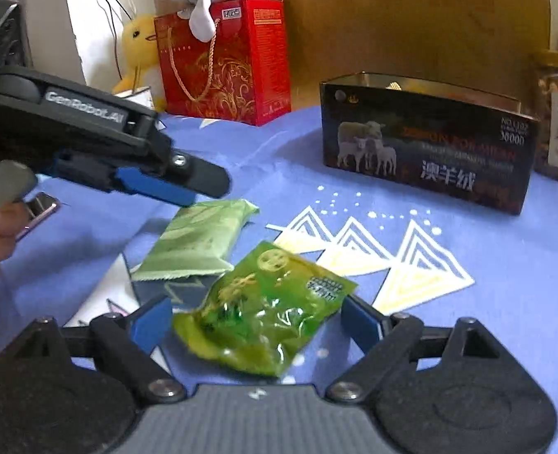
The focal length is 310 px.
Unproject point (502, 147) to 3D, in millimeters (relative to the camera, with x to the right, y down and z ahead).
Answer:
(175, -61, 187)

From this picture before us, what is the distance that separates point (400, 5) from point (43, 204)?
1.768 ft

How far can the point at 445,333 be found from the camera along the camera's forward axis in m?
0.081

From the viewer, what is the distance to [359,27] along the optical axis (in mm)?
356

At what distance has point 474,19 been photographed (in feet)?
0.851

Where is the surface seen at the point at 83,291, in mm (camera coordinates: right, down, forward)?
(-153, 51, 204)

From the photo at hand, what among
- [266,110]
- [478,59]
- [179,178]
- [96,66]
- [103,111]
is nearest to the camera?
[103,111]

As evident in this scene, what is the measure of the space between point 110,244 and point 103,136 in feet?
0.540

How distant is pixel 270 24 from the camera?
1.275ft

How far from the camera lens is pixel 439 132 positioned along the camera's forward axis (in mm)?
216

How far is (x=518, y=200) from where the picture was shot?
0.198 meters

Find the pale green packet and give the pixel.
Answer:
(198, 242)

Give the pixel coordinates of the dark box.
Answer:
(429,155)

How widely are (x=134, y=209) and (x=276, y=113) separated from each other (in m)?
0.275

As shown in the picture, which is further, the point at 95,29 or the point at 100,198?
the point at 95,29

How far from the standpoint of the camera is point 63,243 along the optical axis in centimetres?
25.4

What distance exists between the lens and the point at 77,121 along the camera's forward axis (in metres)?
0.107

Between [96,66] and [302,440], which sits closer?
[302,440]

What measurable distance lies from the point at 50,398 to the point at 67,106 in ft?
0.383

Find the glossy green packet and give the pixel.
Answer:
(264, 315)

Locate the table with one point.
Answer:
[511,250]
